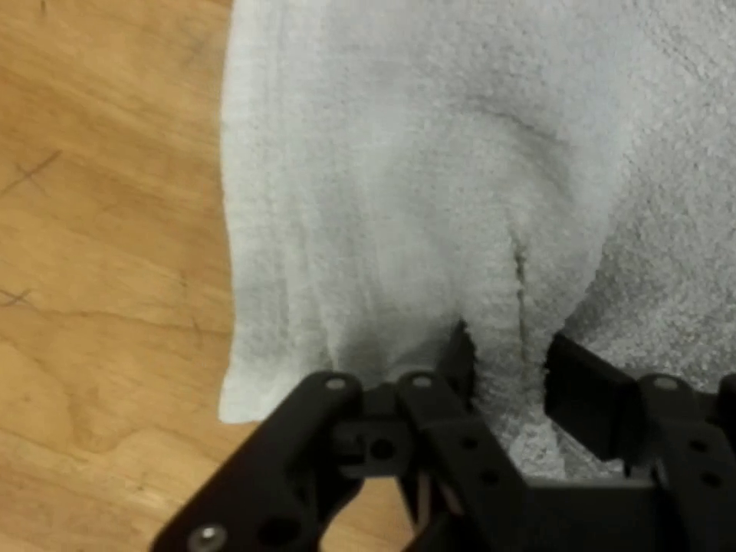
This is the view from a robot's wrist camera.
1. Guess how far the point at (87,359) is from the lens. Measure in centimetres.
around 18.9 centimetres
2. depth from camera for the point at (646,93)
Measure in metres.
around 0.143 metres
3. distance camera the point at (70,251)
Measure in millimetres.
around 180 millimetres
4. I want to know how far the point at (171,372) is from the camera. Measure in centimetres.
around 18.7 centimetres
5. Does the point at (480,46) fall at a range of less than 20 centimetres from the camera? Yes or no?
yes
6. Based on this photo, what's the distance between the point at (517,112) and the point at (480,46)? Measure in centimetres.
around 1.9 centimetres
